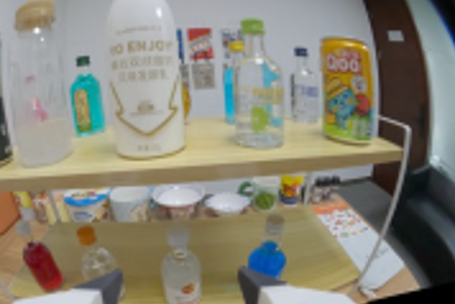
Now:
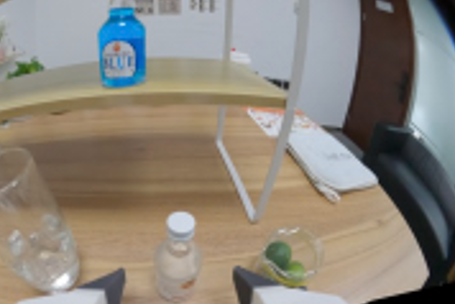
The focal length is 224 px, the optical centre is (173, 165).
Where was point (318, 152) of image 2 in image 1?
[363, 256]
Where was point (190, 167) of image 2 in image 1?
hidden
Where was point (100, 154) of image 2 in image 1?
hidden
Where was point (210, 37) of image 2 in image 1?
hidden
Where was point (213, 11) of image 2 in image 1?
hidden
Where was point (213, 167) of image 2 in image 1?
hidden
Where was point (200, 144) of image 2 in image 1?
hidden
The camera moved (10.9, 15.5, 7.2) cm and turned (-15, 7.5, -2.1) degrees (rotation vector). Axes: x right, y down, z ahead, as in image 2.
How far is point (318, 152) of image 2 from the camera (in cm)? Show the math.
Match in image 1: (363, 256)
Lens distortion: too large to triangulate
Depth ~ 37.1 cm
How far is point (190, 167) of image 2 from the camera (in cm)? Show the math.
Match in image 1: hidden, so can't triangulate
Depth ~ 35.5 cm
